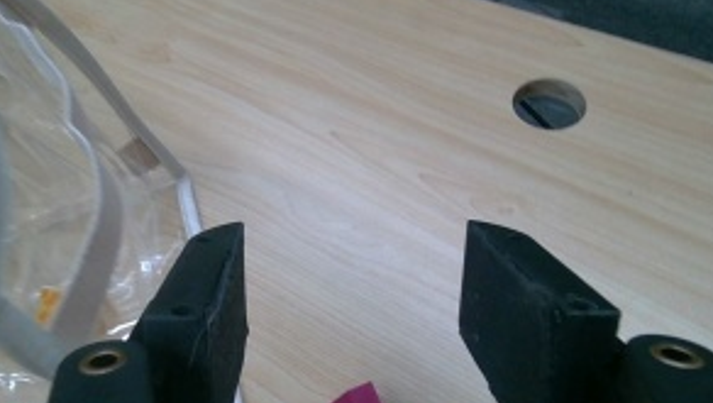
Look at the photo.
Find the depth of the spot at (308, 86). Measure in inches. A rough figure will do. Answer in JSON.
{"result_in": 17}
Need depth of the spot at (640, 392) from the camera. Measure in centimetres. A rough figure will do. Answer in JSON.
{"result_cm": 6}
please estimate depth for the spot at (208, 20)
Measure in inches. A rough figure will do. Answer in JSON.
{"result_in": 19}
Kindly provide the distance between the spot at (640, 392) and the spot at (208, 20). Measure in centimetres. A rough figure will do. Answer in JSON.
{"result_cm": 49}
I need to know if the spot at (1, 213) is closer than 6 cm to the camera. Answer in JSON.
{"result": false}
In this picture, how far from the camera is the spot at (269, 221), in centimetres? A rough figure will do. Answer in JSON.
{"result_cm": 36}
